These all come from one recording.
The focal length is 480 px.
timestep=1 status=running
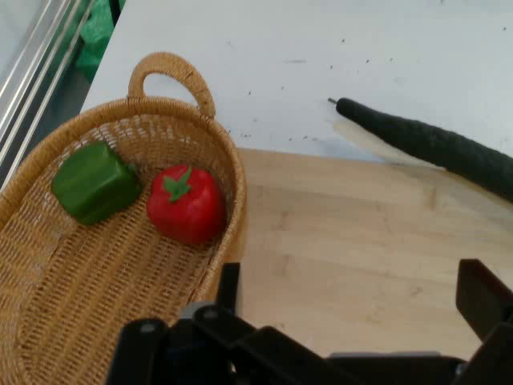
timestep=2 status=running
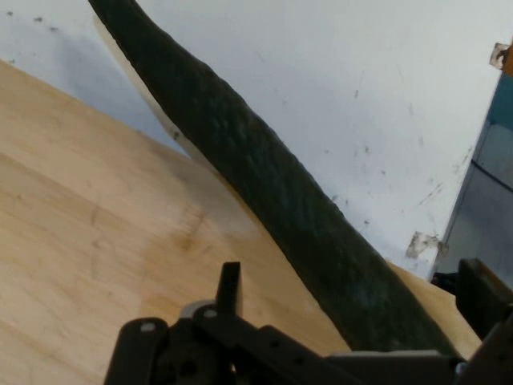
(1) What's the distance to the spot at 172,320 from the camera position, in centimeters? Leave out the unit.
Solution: 24.6
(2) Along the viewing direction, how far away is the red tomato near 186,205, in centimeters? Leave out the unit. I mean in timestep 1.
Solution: 47.2
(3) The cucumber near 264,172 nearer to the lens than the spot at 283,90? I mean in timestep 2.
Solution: Yes.
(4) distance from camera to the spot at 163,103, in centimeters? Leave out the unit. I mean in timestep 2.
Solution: 25.0
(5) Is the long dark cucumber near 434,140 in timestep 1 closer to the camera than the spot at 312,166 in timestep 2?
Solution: No.
